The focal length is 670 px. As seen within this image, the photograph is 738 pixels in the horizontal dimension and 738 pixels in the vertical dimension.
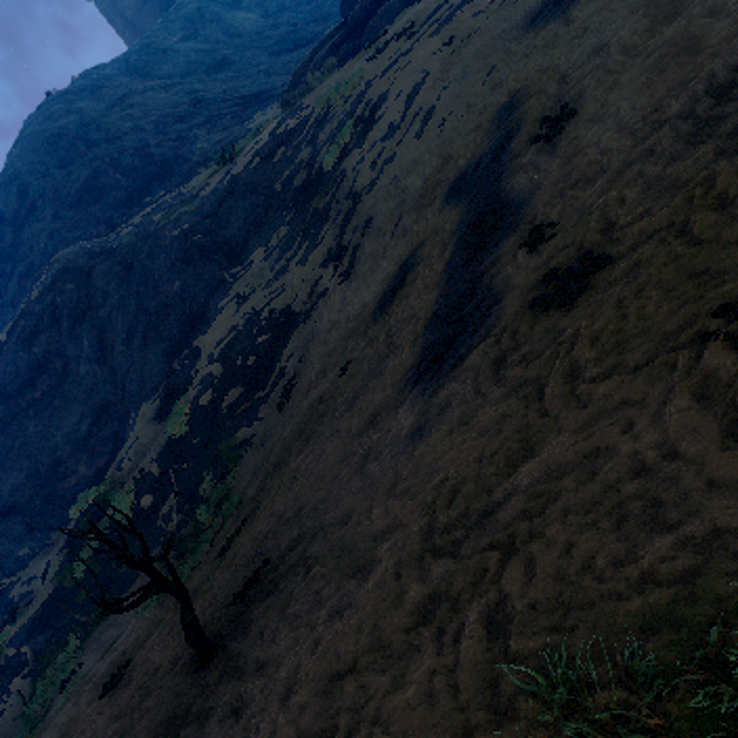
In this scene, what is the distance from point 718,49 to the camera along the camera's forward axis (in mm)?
6689

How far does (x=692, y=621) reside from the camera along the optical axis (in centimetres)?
215

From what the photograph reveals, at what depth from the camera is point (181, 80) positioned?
47281 mm

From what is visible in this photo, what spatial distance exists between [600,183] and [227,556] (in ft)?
22.5

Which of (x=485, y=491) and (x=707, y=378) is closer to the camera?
(x=707, y=378)

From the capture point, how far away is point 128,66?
5493cm

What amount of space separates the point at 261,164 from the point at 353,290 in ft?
34.7

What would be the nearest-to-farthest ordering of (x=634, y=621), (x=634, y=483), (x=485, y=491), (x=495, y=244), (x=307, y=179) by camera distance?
(x=634, y=621) → (x=634, y=483) → (x=485, y=491) → (x=495, y=244) → (x=307, y=179)

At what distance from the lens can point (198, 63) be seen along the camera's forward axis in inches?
2107

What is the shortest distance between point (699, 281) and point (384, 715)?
2919mm

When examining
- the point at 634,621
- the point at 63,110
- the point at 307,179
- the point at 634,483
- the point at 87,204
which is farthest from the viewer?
the point at 63,110

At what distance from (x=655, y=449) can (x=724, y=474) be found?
484 millimetres

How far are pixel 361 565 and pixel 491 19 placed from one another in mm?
13111

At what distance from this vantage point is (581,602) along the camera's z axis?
268cm

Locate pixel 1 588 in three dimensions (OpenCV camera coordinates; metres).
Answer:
(-12.35, 7.36, 21.05)

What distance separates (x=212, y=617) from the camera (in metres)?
7.54

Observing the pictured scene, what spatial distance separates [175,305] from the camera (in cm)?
2178

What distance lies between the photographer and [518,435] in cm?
439

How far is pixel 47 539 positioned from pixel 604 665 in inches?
911

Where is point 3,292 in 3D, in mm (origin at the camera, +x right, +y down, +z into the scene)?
(-20922, -4223, 37663)

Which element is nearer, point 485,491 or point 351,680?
point 351,680

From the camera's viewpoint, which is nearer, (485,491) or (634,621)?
(634,621)

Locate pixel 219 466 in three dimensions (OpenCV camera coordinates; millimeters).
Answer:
(-3379, 2226, 14654)
